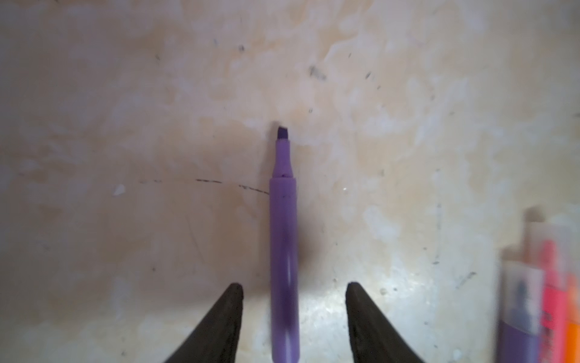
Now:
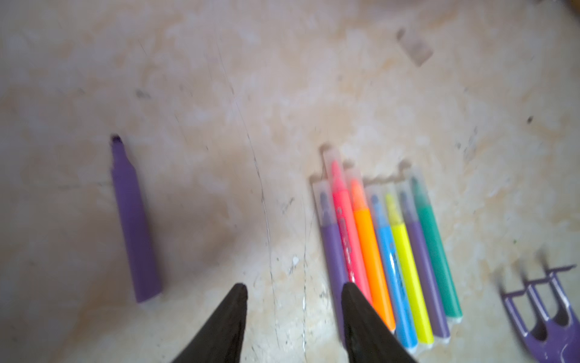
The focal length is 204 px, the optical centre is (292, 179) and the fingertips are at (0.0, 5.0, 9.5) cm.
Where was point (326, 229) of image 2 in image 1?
[515, 334]
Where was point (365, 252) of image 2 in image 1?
out of view
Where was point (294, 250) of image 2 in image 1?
[459, 341]
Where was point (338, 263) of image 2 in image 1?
out of view
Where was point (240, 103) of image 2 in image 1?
[439, 118]
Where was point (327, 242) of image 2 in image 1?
[511, 352]
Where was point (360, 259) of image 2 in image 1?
out of view
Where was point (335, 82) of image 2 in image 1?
[569, 121]
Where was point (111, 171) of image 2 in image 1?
[267, 177]
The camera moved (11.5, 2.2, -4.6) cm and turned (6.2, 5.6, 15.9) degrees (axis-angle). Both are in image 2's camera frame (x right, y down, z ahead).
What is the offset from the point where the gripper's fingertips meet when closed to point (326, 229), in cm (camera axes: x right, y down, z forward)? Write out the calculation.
In image 1: (515, 334)
Lens distortion: small
With the camera's turn undone = (515, 334) rotated by (-6.2, -5.6, -15.9) degrees = (523, 288)
Shift in x = 523 - 326 = 197 px
Pixels from centre = 523 - 292 = 231 px
Depth = (focal length * move right - pixels from centre * move ahead) / shift = (204 * 11.5 - 231 * (-4.6)) / 197 = (2346 - (-1062.6)) / 197 = 3408.6 / 197 = 17.3 cm
Right of the camera: about 2.8 cm
Down from the camera: about 3.9 cm
From the fingertips = (right, down, depth) - fingertips = (2.8, 3.9, 17.3) - (0.0, 5.0, 9.5) = (2.8, -1.1, 7.8) cm
Would closing now pinch that exact spot? no
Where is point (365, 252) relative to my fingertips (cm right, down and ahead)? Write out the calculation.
In image 1: out of view, so can't triangulate
Depth by eye: about 17.3 cm
Right of the camera: about 6.2 cm
Down from the camera: about 5.8 cm
From the fingertips = (right, down, depth) - fingertips = (6.2, 5.8, 17.3) - (0.0, 5.0, 9.5) = (6.2, 0.8, 7.8) cm
Would closing now pinch that exact spot? no
